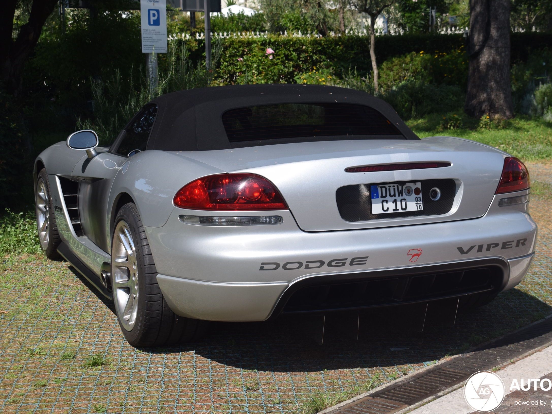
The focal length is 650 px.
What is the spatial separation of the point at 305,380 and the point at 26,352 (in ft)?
5.27

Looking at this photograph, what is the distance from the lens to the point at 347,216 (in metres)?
3.18

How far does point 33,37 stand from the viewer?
10.7m

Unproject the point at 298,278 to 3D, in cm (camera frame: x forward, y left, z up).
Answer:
(305, -11, -34)

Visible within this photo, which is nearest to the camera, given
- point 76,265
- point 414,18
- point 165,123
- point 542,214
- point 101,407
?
point 101,407

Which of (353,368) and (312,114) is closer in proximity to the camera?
(353,368)

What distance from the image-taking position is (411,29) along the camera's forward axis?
3798cm

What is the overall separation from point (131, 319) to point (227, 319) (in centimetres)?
76

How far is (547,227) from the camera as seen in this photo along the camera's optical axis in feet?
22.3

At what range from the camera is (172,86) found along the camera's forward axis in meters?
11.2

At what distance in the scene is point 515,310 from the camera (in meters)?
4.28

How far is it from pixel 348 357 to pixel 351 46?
19.2 meters

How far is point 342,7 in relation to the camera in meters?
22.9

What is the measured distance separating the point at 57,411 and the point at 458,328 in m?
2.35

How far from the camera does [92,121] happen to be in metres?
13.3

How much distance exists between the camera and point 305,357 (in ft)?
11.7

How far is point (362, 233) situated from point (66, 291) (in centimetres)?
268

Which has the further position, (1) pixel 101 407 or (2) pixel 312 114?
(2) pixel 312 114

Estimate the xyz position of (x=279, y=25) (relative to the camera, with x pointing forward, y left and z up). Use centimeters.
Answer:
(3716, -23, 1038)

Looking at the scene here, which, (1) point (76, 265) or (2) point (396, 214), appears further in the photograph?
(1) point (76, 265)

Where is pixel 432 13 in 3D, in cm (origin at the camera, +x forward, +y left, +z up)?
(4071, -985, 1220)

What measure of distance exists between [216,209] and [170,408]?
0.93m

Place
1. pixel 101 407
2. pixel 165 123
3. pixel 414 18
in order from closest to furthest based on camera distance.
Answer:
pixel 101 407, pixel 165 123, pixel 414 18
